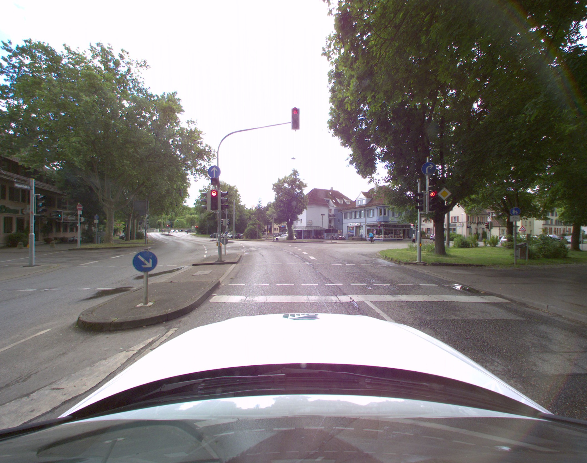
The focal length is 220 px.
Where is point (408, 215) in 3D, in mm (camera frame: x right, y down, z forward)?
(7294, -935, 14451)

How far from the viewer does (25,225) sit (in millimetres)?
23477

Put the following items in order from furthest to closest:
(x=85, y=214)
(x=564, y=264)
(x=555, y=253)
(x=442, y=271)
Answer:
1. (x=85, y=214)
2. (x=555, y=253)
3. (x=564, y=264)
4. (x=442, y=271)

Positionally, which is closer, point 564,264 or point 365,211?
point 564,264

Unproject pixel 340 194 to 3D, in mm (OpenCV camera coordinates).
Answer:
(12968, -10449, 65878)

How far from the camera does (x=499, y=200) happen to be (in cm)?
2420

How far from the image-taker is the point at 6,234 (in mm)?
21070

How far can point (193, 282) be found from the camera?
613cm

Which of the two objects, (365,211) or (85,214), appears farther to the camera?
(365,211)

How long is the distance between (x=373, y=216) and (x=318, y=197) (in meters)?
19.1

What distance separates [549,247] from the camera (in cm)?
1440

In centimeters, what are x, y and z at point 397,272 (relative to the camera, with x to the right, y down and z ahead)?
(380, 160, 833)

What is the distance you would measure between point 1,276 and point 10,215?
2228cm

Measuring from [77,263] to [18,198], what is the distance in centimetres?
2048

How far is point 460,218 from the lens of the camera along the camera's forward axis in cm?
5074

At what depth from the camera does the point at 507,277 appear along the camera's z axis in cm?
764

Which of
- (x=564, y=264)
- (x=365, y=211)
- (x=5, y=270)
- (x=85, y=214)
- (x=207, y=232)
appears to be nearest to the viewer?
(x=5, y=270)

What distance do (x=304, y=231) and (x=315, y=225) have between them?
326 cm

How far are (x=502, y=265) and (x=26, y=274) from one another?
2039 centimetres

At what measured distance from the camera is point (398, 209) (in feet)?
51.1

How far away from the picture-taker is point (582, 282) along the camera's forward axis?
23.0 ft

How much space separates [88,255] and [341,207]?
52668 mm

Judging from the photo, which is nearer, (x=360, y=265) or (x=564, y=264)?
(x=360, y=265)
